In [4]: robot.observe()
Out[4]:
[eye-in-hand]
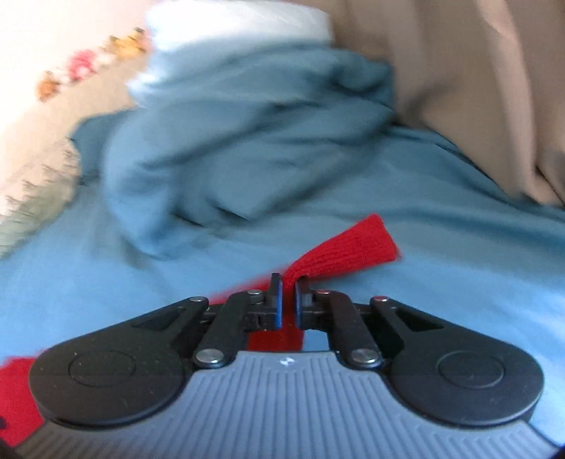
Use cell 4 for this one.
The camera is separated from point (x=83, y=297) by 10.5 inches.
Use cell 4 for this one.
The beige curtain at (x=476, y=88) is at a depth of 9.7 inches.
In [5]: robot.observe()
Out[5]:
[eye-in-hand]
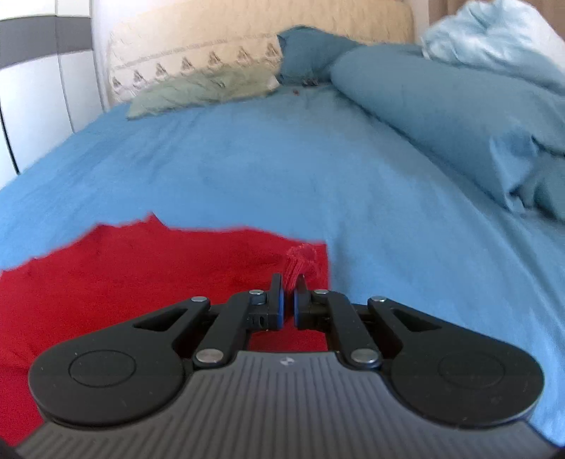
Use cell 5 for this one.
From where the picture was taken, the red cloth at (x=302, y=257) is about 5.8 inches away.
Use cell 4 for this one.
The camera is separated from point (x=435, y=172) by 12.6 inches.
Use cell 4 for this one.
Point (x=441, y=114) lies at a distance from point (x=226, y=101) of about 12.8 inches.
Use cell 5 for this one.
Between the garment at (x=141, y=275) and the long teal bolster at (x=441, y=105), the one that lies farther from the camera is the long teal bolster.
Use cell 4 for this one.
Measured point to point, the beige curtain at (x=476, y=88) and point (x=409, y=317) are 13.4 inches apart.
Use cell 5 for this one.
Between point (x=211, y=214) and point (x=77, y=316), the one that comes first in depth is point (x=77, y=316).
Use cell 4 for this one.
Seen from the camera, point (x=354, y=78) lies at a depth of 16.0 inches.
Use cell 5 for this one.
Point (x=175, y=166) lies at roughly 17.2 inches from the camera.
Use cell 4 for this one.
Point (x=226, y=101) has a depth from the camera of 12.2 inches.
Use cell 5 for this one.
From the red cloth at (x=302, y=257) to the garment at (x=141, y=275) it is 6.5 inches.
